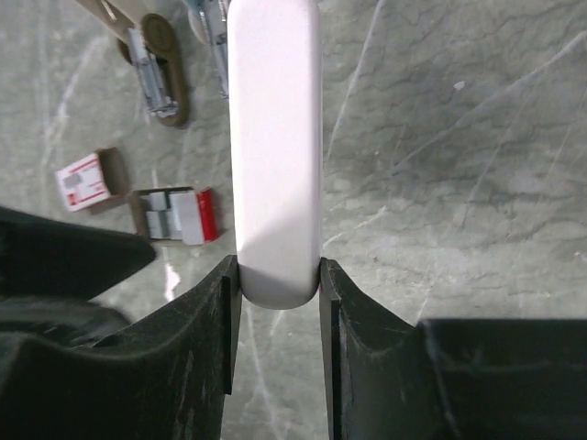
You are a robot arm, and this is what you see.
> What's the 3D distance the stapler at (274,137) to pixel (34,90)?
34.5 centimeters
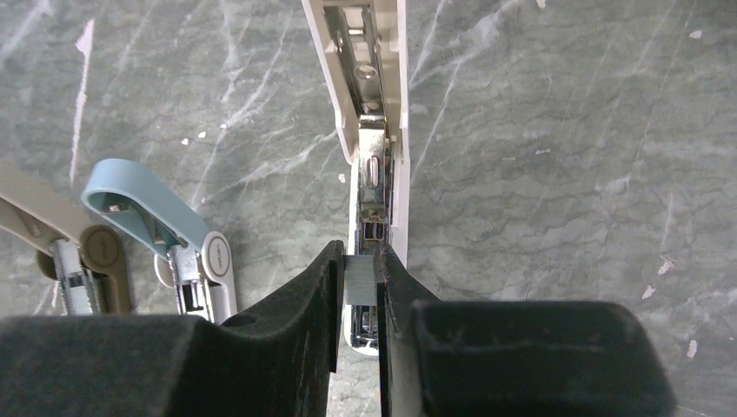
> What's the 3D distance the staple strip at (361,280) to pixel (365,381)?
6.8 centimeters
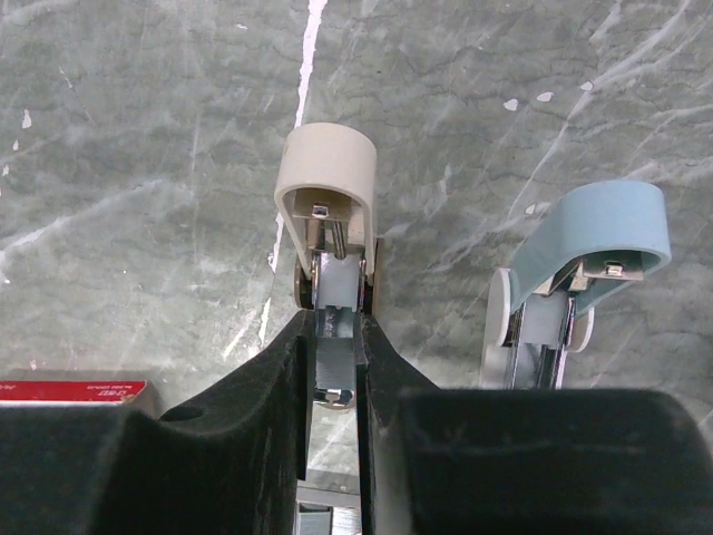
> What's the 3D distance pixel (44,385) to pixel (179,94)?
13.0 centimeters
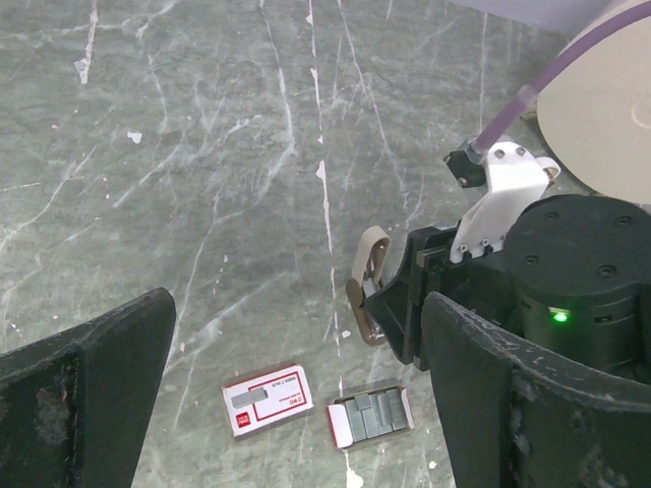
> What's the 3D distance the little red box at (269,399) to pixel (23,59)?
35.7 centimeters
